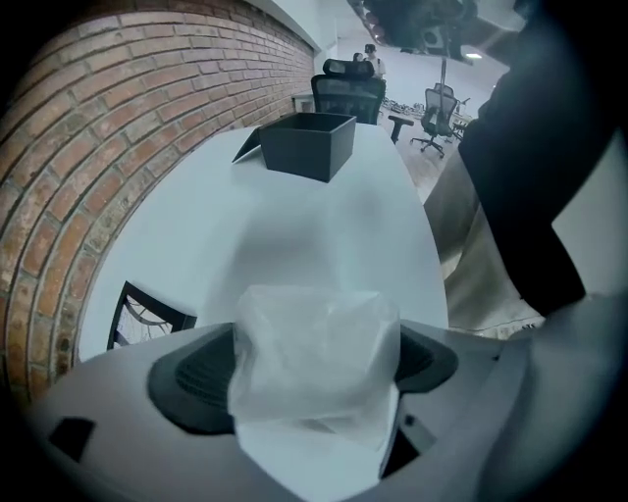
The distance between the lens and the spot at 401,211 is 16.4 cm.
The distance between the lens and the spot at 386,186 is 18.8 cm.
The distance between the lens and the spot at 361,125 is 33.7 cm.
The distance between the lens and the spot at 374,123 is 79.3 cm.
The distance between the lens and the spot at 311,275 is 13.0 cm.
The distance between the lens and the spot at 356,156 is 23.6 cm.
